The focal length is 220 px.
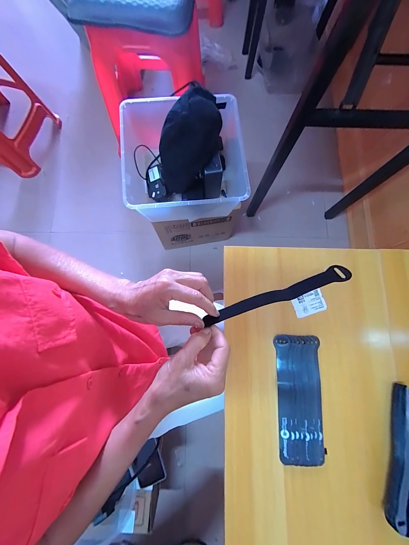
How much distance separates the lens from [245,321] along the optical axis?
1.341ft

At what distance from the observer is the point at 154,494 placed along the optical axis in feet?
2.333

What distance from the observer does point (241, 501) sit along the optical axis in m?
0.355

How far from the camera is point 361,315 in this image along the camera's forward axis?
39.5cm

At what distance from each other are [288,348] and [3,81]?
1.479 m

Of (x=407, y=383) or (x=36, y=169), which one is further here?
(x=36, y=169)

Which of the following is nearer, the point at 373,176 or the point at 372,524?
the point at 372,524

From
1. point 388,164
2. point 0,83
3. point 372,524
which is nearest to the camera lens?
point 372,524

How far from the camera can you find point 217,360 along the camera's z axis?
0.251 metres

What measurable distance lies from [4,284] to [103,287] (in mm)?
107

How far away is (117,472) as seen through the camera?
250mm

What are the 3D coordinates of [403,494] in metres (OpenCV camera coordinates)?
(0.303, 0.338, 0.333)

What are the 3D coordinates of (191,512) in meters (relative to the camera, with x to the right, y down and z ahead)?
(-0.050, 0.884, 0.808)

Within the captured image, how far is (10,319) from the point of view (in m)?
0.187

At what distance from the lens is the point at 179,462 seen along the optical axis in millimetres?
782

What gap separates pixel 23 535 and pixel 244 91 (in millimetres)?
1575

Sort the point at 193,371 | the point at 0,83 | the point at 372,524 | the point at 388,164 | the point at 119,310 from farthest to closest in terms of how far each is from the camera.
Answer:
the point at 0,83, the point at 388,164, the point at 372,524, the point at 119,310, the point at 193,371

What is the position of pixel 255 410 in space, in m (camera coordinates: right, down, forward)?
(0.086, 0.232, 0.368)

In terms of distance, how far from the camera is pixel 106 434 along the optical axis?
26.3cm

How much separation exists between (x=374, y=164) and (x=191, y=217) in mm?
788

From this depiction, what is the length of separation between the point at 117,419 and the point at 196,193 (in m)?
0.519

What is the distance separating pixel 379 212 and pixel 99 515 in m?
1.237

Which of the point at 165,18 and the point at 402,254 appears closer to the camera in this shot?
the point at 402,254
